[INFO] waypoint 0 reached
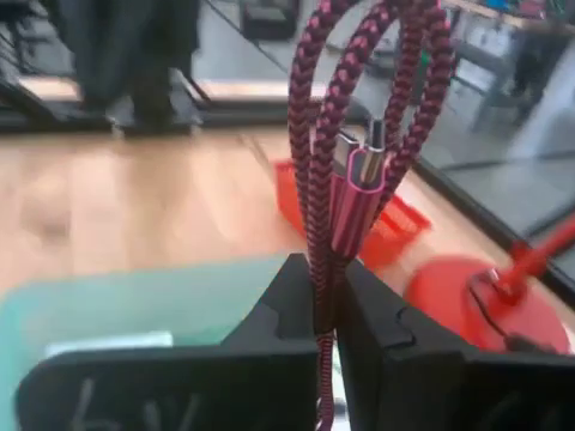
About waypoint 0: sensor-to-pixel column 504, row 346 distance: 335 millimetres
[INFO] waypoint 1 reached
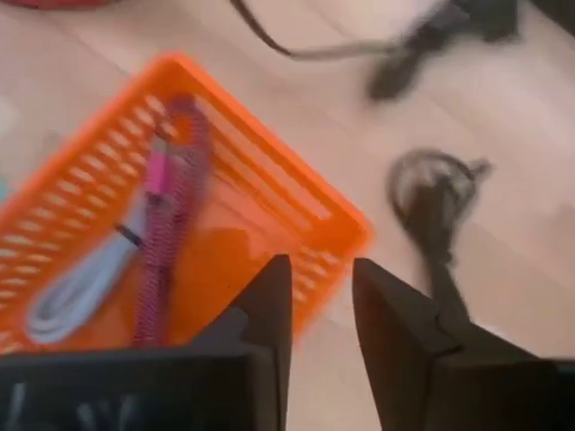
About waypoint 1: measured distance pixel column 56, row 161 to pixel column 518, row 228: 250 millimetres
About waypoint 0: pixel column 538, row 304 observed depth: 383 millimetres
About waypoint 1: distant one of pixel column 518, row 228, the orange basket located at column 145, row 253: pixel column 518, row 228
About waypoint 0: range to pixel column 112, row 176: 470 millimetres
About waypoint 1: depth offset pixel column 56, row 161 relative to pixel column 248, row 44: -78 millimetres
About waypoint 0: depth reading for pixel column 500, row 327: 341 millimetres
